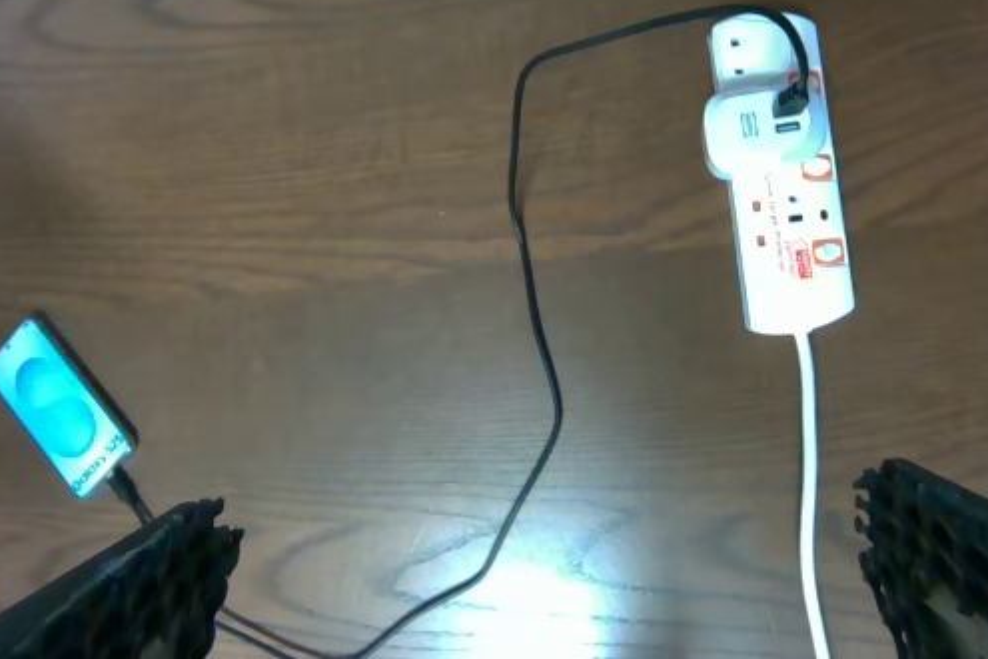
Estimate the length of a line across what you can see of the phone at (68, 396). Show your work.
Physical size ≈ 7.1 cm
Edge pixels: (27, 429), (93, 378)
Apparent size = √((93 - 27)² + (429 - 378)²) = 83 px
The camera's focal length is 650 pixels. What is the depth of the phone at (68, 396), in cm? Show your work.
Distance = focal length × physical size / apparent size = 650 × 7.1 / 83 = 55.6 cm
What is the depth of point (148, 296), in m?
0.521
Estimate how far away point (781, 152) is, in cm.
37.8
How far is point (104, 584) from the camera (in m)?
0.072
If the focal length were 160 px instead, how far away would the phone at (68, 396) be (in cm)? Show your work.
Distance = focal length × physical size / apparent size = 160 × 7.1 / 83 = 13.7 cm
